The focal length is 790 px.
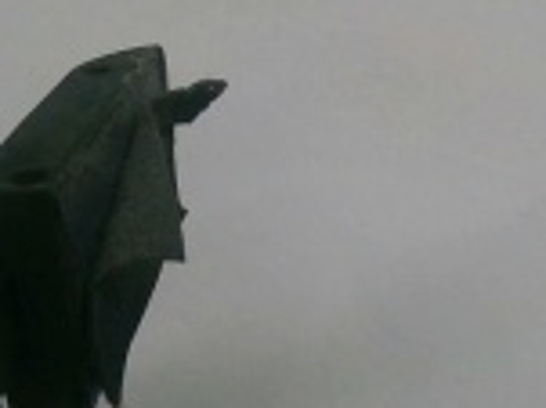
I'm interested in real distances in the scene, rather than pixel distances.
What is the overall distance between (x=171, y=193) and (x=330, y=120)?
0.351 ft

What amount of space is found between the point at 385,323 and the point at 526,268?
3.9 cm

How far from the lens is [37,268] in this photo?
0.265 feet

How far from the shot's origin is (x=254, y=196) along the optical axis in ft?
0.62

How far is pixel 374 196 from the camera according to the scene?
0.629 ft

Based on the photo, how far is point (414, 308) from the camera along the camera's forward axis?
174 millimetres

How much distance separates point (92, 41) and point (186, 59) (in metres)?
0.03

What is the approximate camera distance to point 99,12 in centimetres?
22.4

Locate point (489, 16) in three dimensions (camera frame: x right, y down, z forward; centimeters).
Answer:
(6.8, -5.9, 23.8)

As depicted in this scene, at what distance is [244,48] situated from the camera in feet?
0.72

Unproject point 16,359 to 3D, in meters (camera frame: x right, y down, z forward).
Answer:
(-0.026, 0.016, 0.085)

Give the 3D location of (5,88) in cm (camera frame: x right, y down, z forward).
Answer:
(-6.6, -2.9, 20.3)

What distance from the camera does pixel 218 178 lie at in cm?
19.1

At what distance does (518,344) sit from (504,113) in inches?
2.82

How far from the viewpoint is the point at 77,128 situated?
0.293 feet

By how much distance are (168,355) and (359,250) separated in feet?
0.16

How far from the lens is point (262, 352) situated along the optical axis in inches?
6.49
